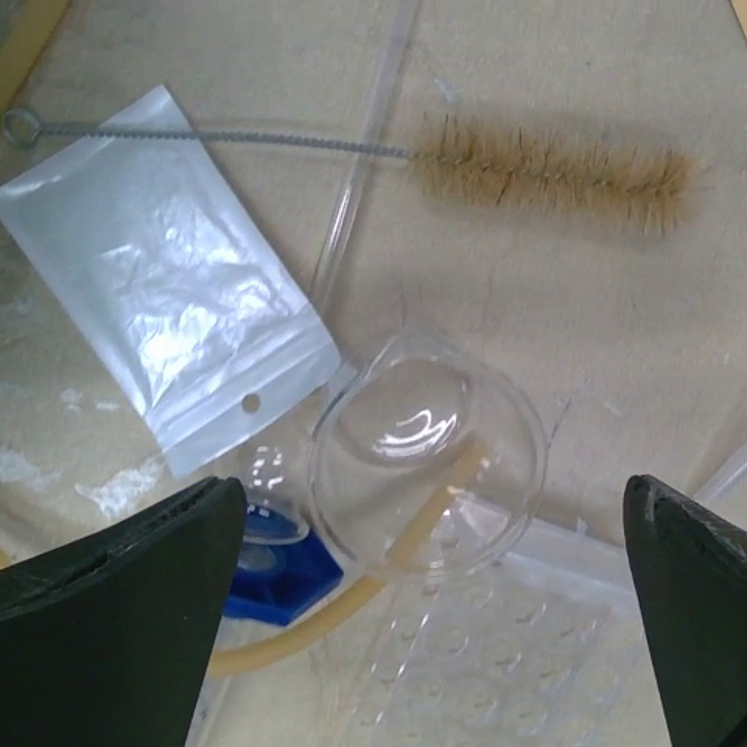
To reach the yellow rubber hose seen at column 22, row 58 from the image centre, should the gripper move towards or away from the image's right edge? Away from.
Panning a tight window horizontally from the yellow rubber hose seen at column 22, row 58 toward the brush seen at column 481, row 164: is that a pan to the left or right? Right.
